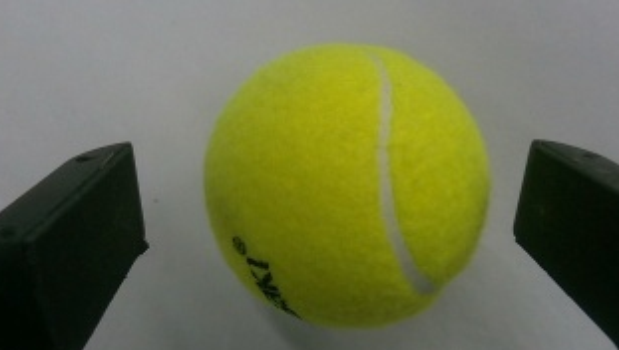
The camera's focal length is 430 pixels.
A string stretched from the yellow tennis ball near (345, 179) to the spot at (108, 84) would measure 11 centimeters.
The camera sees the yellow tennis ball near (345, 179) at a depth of 8 centimeters.
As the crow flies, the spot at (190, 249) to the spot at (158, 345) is 3 centimeters.
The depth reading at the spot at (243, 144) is 8 centimeters.
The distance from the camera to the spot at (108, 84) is 14 centimeters.
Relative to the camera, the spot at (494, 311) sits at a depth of 14 centimeters.
